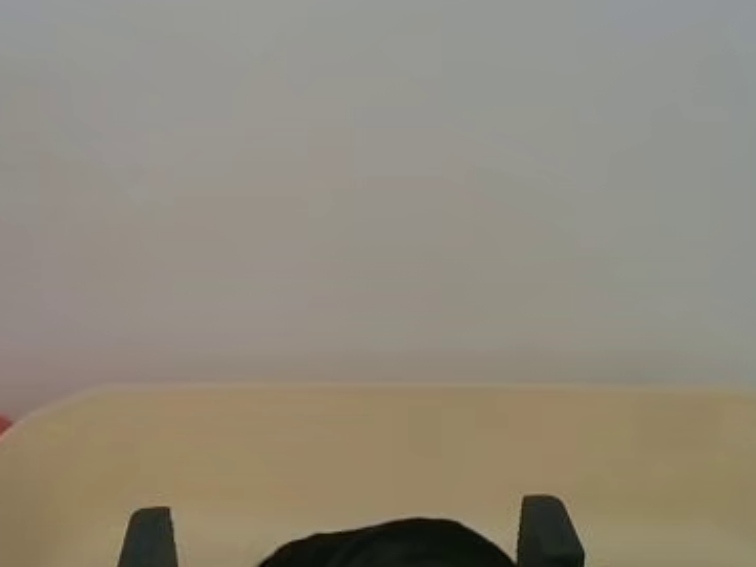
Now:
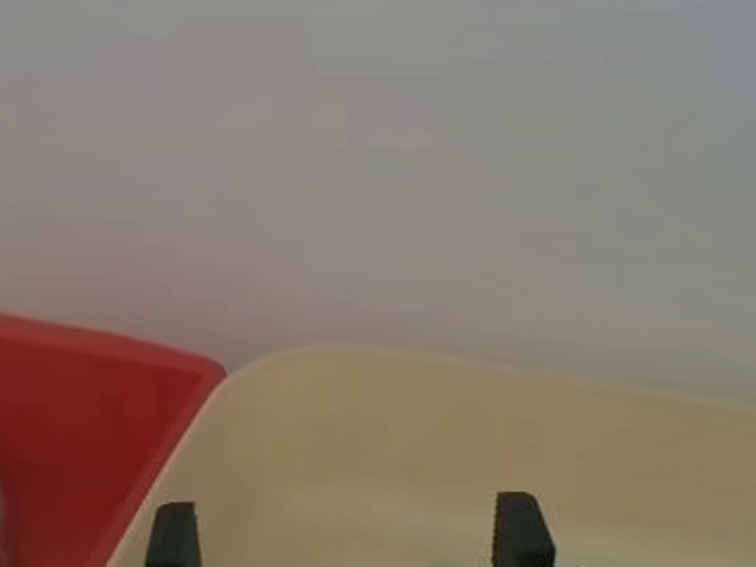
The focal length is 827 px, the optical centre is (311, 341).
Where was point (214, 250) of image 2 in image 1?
[6, 317]
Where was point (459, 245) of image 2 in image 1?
[209, 275]
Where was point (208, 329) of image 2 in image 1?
[19, 391]
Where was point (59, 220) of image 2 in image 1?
out of view
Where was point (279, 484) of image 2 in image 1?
[81, 513]
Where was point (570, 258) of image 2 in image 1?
[303, 269]
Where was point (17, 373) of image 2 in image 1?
out of view
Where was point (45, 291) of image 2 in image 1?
out of view
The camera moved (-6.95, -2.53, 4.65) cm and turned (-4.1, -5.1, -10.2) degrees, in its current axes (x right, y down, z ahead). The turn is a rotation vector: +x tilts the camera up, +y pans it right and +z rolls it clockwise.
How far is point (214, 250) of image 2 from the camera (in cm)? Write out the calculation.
Same point in image 1: (6, 317)
Lens distortion: small
Without the rotation = (6, 317) rotated by (4.1, 5.1, 10.2) degrees = (99, 213)
Disparity in x = 99 - 214 = -115 px
Pixels from centre = 99 - 311 = -212 px
Depth = (focal length * move right - pixels from centre * move ahead) / disparity = (827 * (-6.95) - (-212) * 4.65) / (-115) = (-5747.65 - (-985.8)) / (-115) = -4761.85 / (-115) = 41.4 cm
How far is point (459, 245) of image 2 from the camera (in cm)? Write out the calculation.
Same point in image 1: (209, 275)
Lens distortion: small
Without the rotation = (209, 275) rotated by (4.1, 5.1, 10.2) degrees = (301, 205)
Disparity in x = 301 - 459 = -158 px
Pixels from centre = 301 - 311 = -10 px
Depth = (focal length * move right - pixels from centre * move ahead) / disparity = (827 * (-6.95) - (-10) * 4.65) / (-158) = (-5747.65 - (-46.5)) / (-158) = -5701.15 / (-158) = 36.1 cm
